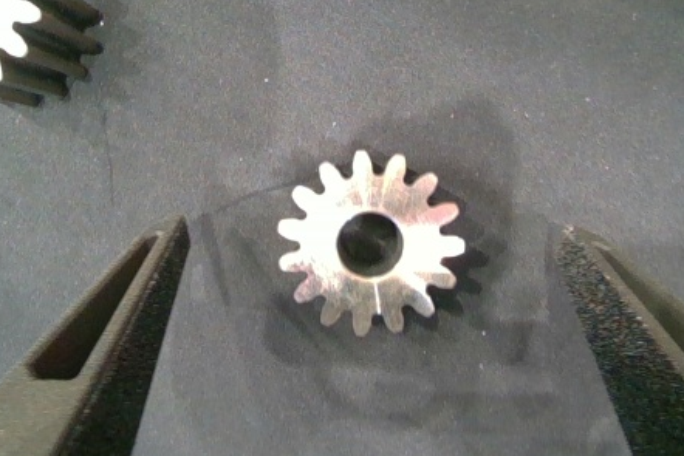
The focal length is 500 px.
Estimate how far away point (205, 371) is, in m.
0.145
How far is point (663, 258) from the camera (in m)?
0.136
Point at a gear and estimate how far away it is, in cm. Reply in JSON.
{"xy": [370, 254], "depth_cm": 13.4}
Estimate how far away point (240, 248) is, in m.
0.139
